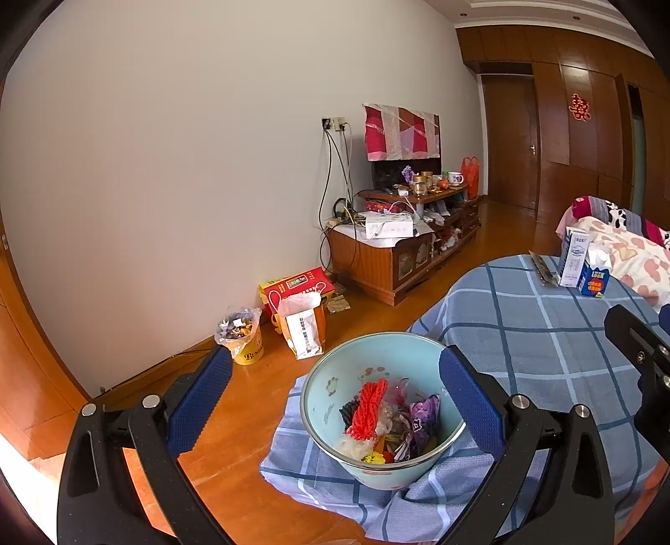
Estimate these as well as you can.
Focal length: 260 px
the paper bag at (304,327) depth from viewpoint ... 43.2 inches
spatial distance the paper bag at (304,327) to the flat dark wrapper at (543,271) ... 36.3 inches
farther from lens, point (118,225) or the red box at (297,287) ... The red box at (297,287)
depth order the pale blue bucket at (327,394) vs the flat dark wrapper at (543,271) - farther ... The flat dark wrapper
